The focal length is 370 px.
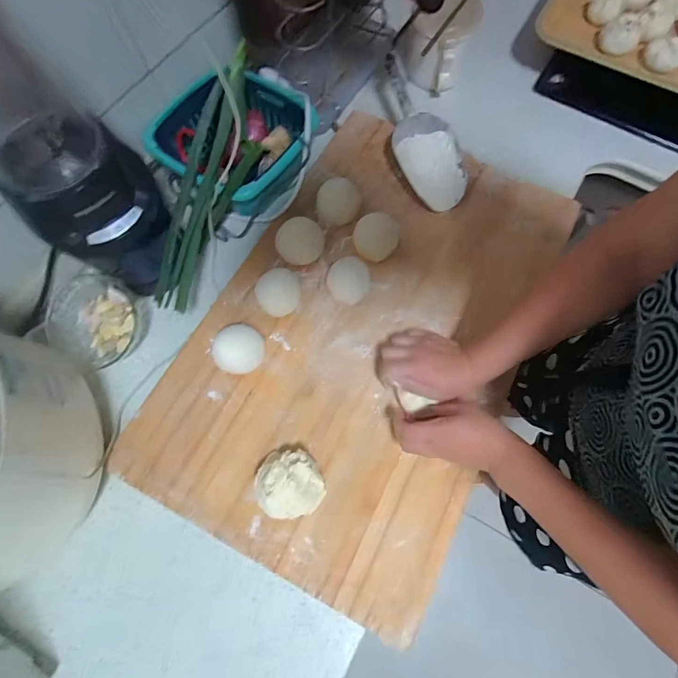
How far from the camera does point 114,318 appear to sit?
1.659 feet

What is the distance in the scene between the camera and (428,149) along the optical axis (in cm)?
59.4

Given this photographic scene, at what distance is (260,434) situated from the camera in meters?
0.467

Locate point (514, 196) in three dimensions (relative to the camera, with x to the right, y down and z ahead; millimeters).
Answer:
(282, -228, 580)

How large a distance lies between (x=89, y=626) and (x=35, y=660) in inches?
1.85

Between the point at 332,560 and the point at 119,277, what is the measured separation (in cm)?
44.0

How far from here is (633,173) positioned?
637 mm

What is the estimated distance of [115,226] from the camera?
410 mm

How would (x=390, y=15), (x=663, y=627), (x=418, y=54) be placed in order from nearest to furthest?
(x=663, y=627) → (x=418, y=54) → (x=390, y=15)

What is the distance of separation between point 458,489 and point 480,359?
0.533 feet

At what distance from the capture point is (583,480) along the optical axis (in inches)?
14.91

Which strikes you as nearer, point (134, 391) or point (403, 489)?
point (403, 489)

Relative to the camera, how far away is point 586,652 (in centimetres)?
105.0

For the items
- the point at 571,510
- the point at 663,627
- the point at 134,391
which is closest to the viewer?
the point at 663,627

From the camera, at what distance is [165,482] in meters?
0.451

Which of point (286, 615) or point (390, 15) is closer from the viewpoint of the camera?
point (286, 615)

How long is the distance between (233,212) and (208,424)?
0.322 metres

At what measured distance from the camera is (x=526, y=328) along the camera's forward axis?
1.232 feet

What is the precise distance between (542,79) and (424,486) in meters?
0.776

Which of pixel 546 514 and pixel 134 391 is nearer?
pixel 546 514

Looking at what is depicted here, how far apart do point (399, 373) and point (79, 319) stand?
422 millimetres

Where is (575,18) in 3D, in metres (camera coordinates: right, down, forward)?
(0.425, -0.575, 0.645)

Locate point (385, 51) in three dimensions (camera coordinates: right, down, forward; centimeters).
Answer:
(8.7, -52.5, 68.0)
